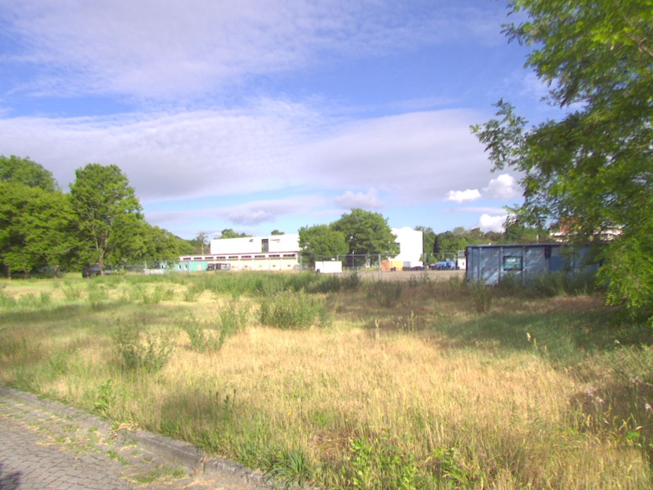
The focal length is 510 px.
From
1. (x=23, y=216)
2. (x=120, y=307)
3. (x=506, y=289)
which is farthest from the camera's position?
(x=23, y=216)

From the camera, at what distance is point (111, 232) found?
1896 inches

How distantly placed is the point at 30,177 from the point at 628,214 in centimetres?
8327

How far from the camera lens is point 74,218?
47.4m

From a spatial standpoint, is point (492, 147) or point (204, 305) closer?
point (492, 147)

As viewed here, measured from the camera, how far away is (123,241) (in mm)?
54223

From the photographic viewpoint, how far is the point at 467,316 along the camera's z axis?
11490mm

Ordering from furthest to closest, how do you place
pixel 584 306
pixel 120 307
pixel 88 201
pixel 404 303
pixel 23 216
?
1. pixel 23 216
2. pixel 88 201
3. pixel 120 307
4. pixel 404 303
5. pixel 584 306

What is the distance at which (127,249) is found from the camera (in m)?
50.5

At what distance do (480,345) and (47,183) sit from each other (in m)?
81.4

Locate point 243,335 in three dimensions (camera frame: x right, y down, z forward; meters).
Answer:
(-1.65, 1.76, 10.15)

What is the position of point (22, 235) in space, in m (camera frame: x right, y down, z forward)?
(-33.01, -0.99, 56.24)

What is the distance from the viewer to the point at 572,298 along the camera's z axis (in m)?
13.2

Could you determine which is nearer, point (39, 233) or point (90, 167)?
point (90, 167)

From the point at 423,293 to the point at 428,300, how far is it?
496mm

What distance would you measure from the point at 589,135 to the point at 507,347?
3782 millimetres

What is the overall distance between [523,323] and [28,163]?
8443 centimetres

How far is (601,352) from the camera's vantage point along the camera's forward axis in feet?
22.0

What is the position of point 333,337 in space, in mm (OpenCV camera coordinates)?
(144, 1705, 9582)

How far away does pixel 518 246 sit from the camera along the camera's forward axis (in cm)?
1696

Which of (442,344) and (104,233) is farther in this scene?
(104,233)

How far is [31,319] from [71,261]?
45247mm

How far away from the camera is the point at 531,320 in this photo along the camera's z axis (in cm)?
948
